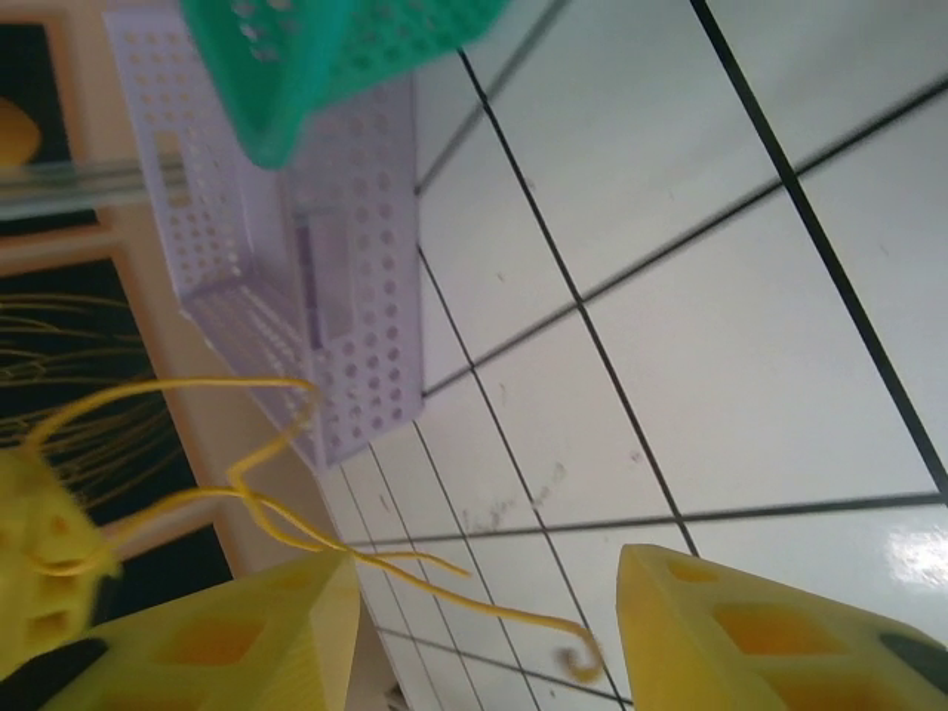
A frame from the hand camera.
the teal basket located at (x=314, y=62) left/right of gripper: left
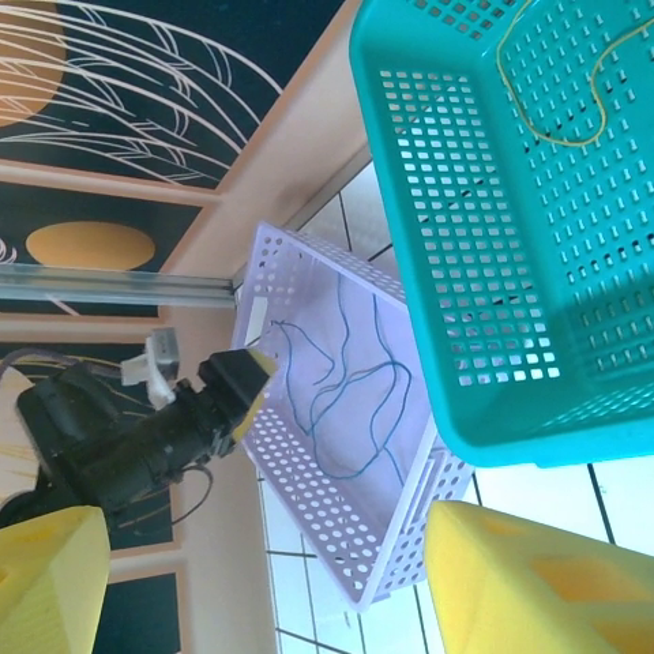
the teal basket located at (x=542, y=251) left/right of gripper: right
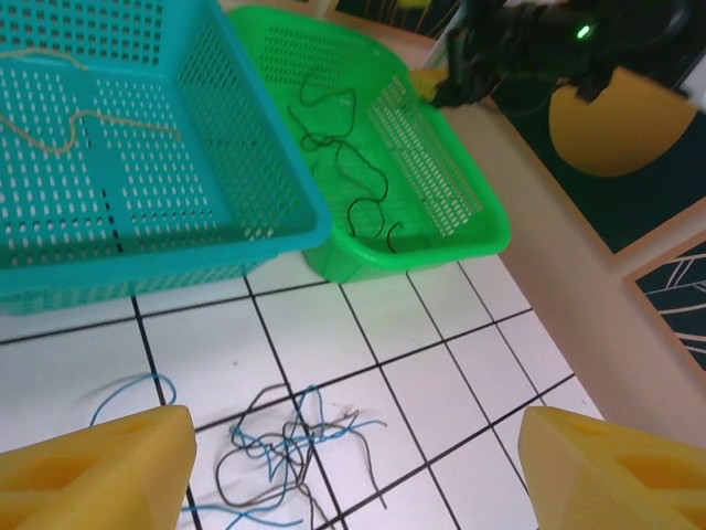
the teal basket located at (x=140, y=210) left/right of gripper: left
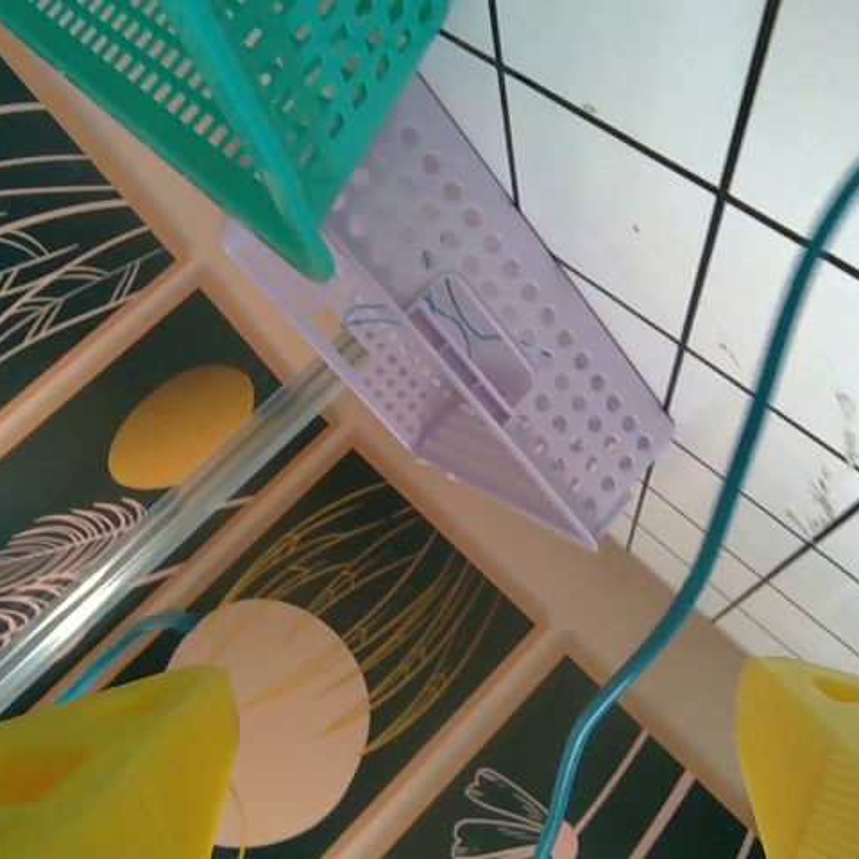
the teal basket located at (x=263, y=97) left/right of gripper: left
